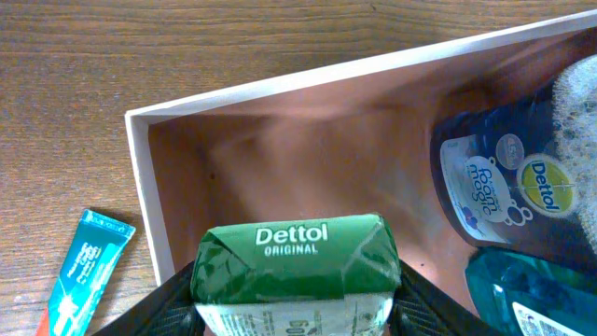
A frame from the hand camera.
**Question:** What would it take, sideways and vertically, for the arm to point at the teal bottle?
(1) 10.8 cm to the right, then 4.1 cm down (2) 10.8 cm to the left, then 4.1 cm up (3) 10.8 cm to the left, then 4.1 cm down (4) 10.8 cm to the right, then 4.1 cm up
**Answer:** (1)

